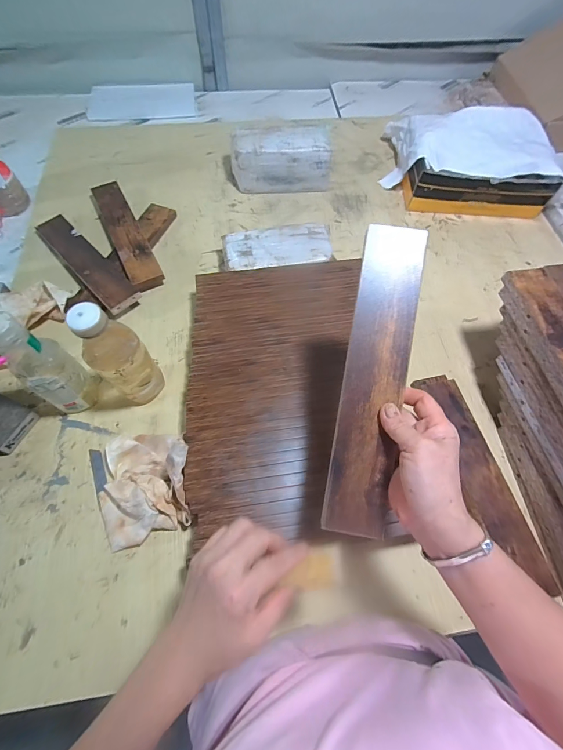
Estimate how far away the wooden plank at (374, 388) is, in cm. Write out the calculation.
Edge pixels: (396, 226), (351, 535)
Actual size: about 31.1 cm
Size in pixels = sqrt((396 - 351)^2 + (535 - 226)^2) = 312 px
Focal length: about 340 px
Distance = focal length * actual size / size in pixels = 340 * 31.1 / 312 = 33.9 cm
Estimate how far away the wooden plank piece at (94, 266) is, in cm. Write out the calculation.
Edge pixels: (46, 221), (129, 307)
Actual size: about 23.4 cm
Size in pixels = sqrt((129 - 46)^2 + (307 - 221)^2) = 120 px
Distance = focal length * actual size / size in pixels = 340 * 23.4 / 120 = 66.3 cm
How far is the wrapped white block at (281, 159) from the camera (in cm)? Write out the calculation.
Edge pixels: (230, 162), (331, 157)
Actual size: about 23.0 cm
Size in pixels = sqrt((331 - 230)^2 + (162 - 157)^2) = 101 px
Distance = focal length * actual size / size in pixels = 340 * 23.0 / 101 = 77.4 cm
